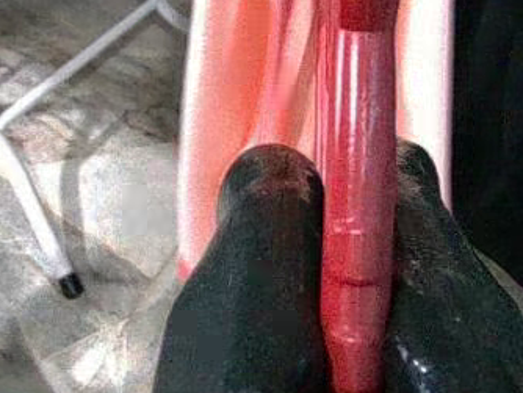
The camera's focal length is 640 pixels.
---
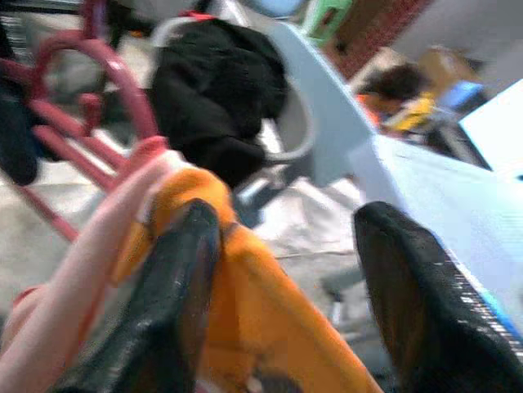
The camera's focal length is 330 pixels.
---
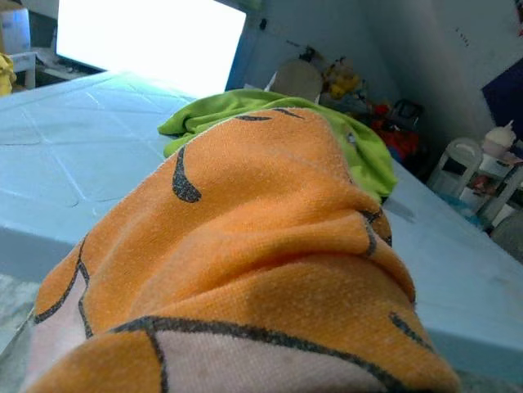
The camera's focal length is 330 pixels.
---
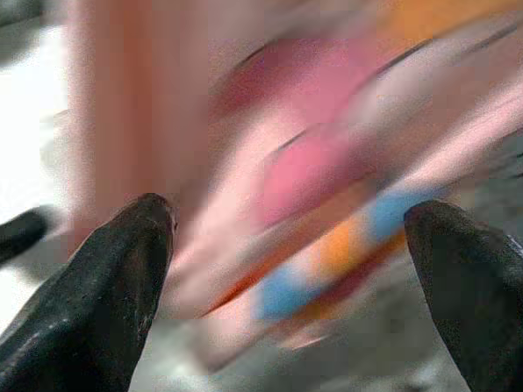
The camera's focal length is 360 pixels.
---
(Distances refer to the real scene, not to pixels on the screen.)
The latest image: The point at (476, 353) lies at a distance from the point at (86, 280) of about 8 cm.
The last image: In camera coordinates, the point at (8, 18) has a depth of 91 cm.
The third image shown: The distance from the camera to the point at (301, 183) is 8 cm.
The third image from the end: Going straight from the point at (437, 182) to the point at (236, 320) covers 42 cm.
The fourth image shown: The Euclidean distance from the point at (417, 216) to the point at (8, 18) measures 117 cm.
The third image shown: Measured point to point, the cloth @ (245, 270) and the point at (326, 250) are 2 cm apart.
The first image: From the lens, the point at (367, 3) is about 6 cm away.
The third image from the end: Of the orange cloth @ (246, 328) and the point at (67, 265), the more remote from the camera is the point at (67, 265).
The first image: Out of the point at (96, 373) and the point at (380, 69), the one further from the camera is the point at (96, 373).
